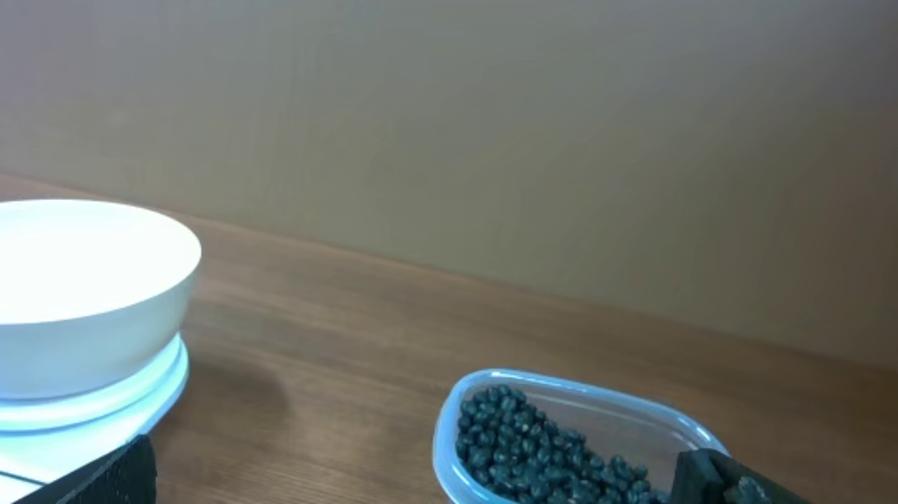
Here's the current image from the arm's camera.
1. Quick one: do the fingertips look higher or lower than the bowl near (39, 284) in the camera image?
lower
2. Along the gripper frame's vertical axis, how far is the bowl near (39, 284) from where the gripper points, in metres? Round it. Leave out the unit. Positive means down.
0.09
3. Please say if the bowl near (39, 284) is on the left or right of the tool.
left
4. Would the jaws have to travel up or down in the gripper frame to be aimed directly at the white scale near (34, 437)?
down
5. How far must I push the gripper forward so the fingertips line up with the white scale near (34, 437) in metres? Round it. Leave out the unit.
0.16
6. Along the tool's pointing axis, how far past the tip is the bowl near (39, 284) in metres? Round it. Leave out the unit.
0.26
